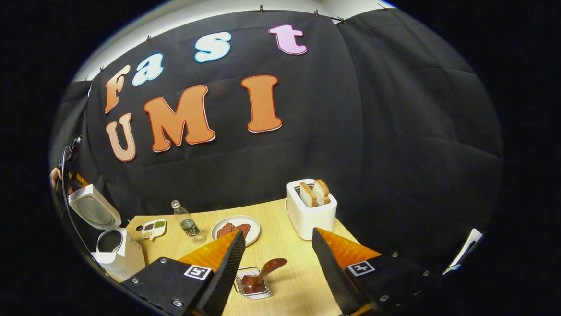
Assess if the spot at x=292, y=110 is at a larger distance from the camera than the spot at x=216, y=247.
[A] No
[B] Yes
[B]
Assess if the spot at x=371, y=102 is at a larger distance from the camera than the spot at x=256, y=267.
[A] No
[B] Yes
[B]
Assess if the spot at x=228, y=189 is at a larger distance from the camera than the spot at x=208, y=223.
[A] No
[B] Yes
[B]
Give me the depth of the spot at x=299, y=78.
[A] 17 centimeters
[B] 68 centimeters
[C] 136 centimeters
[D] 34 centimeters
[B]
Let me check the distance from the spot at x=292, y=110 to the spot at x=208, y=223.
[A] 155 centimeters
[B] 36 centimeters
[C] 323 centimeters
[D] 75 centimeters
[D]
